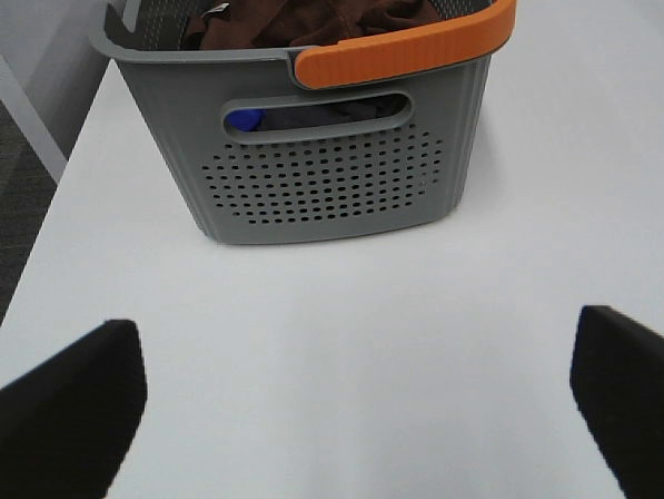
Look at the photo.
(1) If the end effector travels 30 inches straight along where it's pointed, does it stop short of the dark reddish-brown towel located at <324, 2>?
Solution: No
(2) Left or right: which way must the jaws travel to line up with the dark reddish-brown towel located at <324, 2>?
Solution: Left
